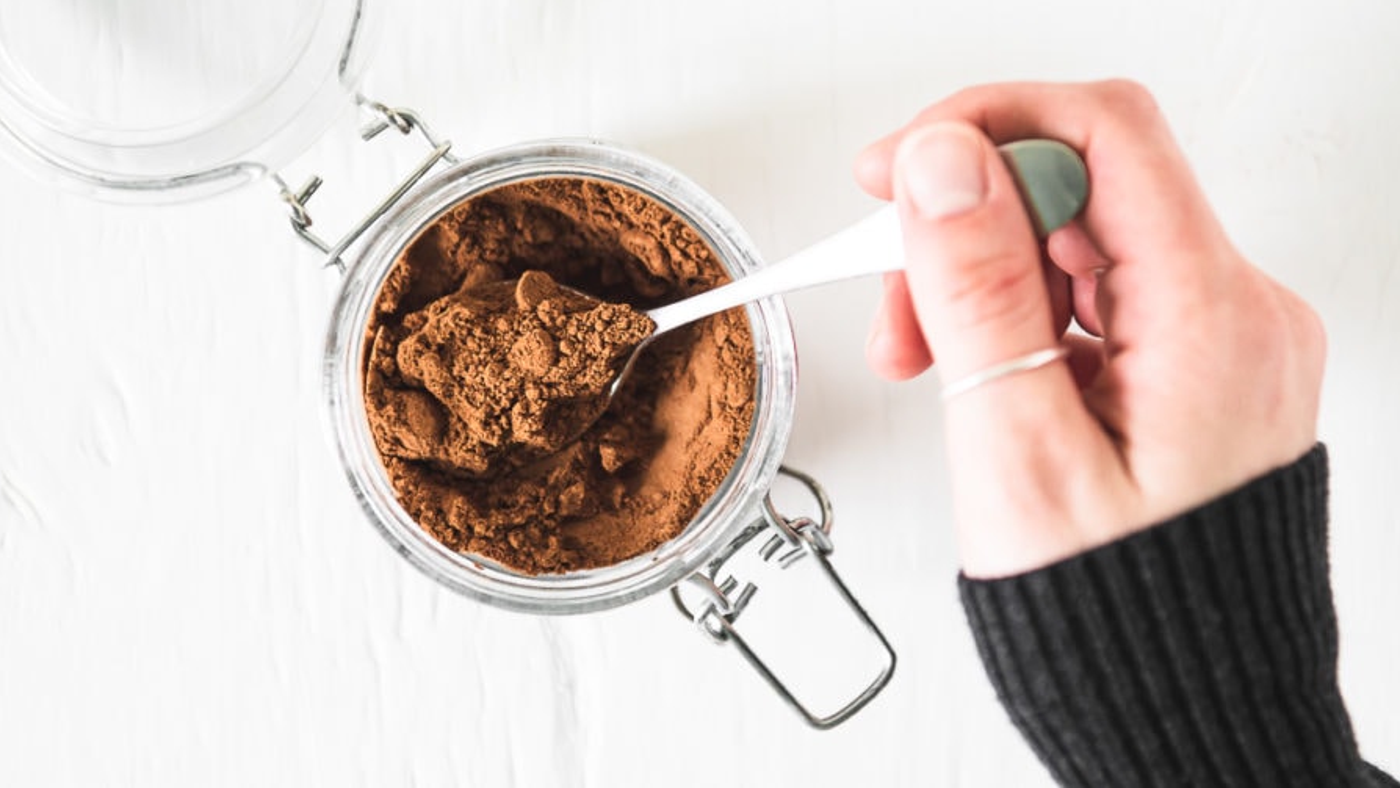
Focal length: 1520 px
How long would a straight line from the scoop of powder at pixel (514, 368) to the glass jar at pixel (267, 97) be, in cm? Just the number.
8.6

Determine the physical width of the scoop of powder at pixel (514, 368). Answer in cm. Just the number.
3.3

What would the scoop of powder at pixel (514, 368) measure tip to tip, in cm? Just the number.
5.0

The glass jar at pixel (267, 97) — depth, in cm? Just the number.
31.9

